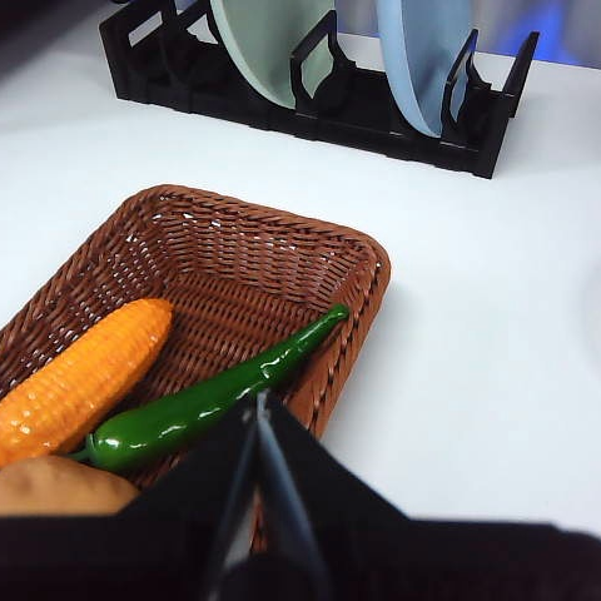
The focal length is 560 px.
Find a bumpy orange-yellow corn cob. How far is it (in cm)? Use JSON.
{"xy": [43, 418], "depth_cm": 29.6}
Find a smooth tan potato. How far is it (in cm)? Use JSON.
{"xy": [43, 485], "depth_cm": 25.7}
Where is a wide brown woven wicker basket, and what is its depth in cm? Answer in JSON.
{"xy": [246, 272], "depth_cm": 41.4}
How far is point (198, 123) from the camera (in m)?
0.595
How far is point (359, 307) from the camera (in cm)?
32.7
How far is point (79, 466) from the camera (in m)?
0.275
